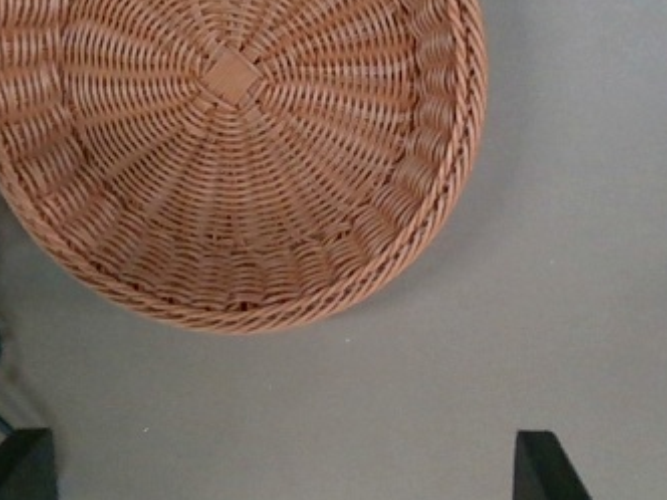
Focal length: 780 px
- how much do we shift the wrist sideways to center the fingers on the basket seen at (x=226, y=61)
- 5.9 cm to the left
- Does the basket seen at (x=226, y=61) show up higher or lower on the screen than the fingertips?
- higher
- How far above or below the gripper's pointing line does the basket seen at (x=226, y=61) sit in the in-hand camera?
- 7.9 cm up
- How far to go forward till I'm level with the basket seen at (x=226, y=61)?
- 31.8 cm
